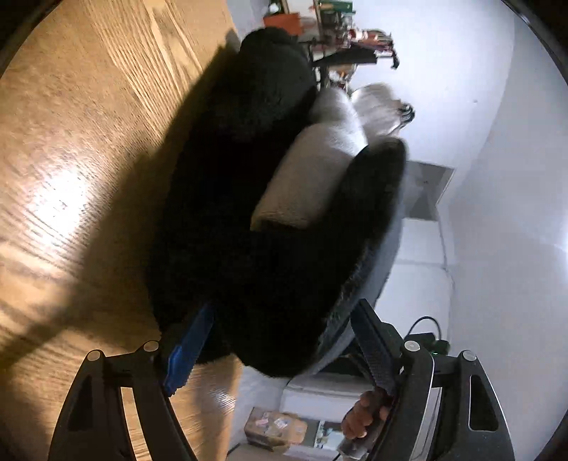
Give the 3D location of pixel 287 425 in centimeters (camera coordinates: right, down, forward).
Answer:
(6.4, 180.5, 152.0)

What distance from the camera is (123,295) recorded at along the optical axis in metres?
0.153

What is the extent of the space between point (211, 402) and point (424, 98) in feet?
10.826

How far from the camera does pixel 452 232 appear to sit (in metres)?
3.125

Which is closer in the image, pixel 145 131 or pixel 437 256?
pixel 145 131

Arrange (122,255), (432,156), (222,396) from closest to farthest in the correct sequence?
(122,255), (222,396), (432,156)

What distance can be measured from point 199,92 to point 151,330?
28.7 centimetres

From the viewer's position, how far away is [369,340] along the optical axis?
0.291ft

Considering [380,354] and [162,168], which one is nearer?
[380,354]

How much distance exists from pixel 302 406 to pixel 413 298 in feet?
8.459

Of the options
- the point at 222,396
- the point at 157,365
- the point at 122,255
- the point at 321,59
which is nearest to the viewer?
the point at 157,365

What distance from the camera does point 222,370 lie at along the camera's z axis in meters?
0.334

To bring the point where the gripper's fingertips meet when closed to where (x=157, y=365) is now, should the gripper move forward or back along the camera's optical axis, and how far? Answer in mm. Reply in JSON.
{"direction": "back", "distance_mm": 67}

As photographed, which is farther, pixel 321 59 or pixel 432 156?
pixel 432 156

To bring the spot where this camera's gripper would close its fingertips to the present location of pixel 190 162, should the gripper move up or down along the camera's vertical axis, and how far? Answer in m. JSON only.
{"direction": "up", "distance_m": 0.109}

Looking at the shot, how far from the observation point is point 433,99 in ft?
5.961

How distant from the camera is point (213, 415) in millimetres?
294

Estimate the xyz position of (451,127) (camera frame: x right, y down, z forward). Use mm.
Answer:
(2395, -1580, 2014)

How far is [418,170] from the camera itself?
11.128 feet

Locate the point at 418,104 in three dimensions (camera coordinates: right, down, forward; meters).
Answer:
(1.815, -1.785, 1.998)

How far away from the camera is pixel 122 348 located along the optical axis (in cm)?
14.4

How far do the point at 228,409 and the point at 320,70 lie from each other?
2318 millimetres

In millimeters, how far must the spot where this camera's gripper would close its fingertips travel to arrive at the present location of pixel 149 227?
146

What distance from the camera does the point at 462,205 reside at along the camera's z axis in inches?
109.62

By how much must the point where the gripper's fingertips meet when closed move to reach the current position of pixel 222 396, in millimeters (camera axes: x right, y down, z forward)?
(-115, 274, 200)

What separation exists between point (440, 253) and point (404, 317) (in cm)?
135.0

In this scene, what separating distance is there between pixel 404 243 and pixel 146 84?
4.124m
